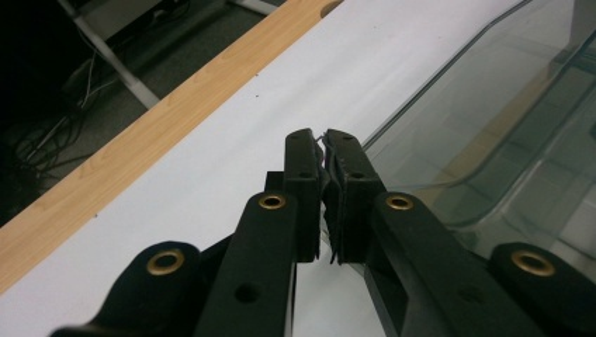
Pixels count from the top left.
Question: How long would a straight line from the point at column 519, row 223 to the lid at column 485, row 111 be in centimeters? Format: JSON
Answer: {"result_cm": 9.4}

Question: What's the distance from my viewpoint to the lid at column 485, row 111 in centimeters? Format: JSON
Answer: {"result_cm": 23.6}

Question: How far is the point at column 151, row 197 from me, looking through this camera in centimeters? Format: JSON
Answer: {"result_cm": 26.5}

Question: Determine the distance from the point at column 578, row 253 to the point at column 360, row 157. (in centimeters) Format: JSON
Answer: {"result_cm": 16.5}

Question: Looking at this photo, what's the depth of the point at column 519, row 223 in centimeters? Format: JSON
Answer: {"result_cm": 18.4}

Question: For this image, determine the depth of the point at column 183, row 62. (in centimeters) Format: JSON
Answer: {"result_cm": 156.2}

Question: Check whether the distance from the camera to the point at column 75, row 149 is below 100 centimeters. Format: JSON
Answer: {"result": false}

